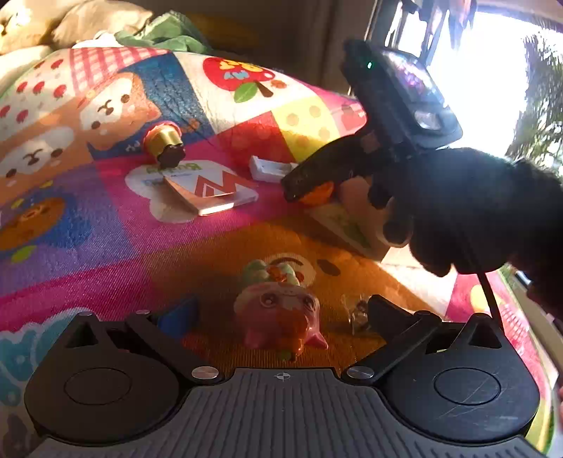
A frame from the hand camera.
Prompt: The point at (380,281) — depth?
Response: About 0.241m

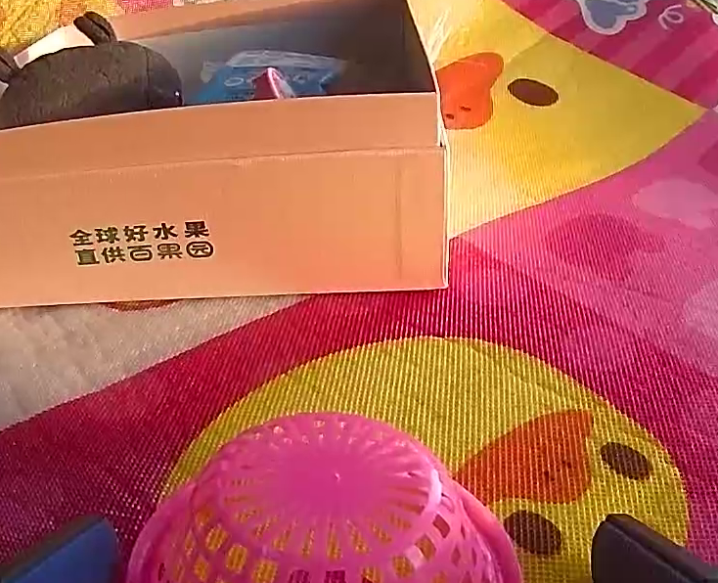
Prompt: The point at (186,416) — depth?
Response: About 0.198m

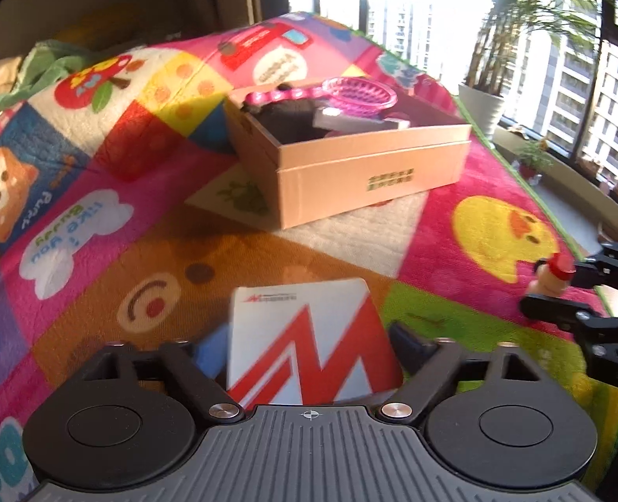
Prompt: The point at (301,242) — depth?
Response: About 0.218m

